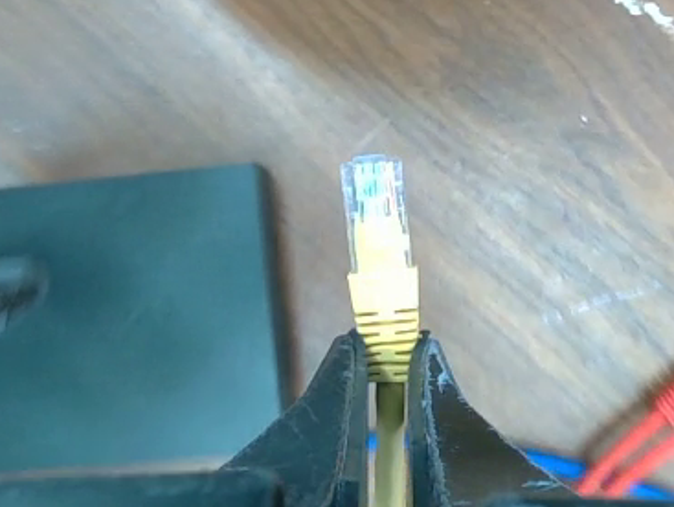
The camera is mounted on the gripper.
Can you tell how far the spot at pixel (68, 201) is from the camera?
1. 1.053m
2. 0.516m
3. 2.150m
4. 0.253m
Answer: 4. 0.253m
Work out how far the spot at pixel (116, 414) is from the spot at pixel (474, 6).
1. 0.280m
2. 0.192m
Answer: 2. 0.192m
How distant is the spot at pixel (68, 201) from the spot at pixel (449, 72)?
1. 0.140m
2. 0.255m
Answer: 1. 0.140m
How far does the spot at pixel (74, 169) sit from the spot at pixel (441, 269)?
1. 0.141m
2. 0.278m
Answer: 1. 0.141m
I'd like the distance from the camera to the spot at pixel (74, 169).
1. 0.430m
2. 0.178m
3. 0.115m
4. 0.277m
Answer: 4. 0.277m
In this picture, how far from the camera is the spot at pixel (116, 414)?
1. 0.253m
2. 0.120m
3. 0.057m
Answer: 1. 0.253m
